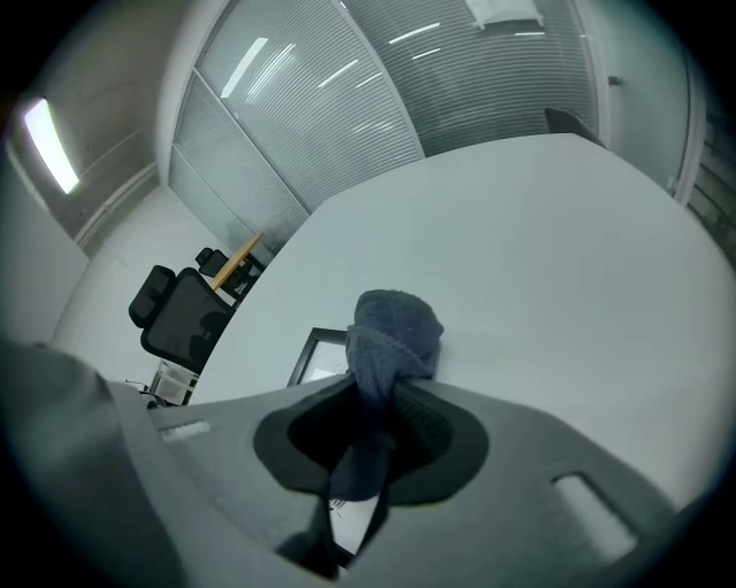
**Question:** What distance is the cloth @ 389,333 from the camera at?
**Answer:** 10.2 centimeters.

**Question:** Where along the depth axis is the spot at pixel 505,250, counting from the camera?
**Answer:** 16.2 centimeters.

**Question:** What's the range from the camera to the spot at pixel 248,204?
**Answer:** 162.4 centimeters.

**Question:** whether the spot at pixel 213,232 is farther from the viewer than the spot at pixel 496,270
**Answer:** Yep.

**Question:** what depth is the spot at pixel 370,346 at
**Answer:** 9.7 centimeters.

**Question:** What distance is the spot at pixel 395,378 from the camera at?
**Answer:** 9.2 centimeters.

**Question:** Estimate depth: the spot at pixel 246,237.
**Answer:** 217.8 centimeters.

